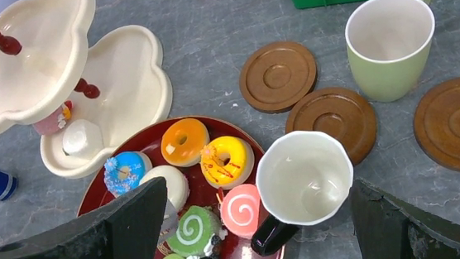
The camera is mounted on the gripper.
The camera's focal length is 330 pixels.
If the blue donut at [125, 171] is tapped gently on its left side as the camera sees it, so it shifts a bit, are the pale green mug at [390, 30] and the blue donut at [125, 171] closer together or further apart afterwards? Closer together
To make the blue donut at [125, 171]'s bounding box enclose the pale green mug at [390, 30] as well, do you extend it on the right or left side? Right
